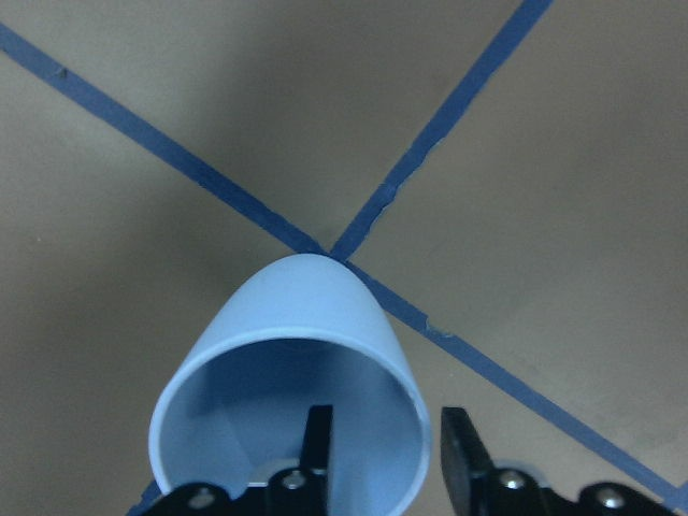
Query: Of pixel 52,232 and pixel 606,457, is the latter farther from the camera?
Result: yes
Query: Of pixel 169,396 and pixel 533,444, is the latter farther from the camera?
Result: yes
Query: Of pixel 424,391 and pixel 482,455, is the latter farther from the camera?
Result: no
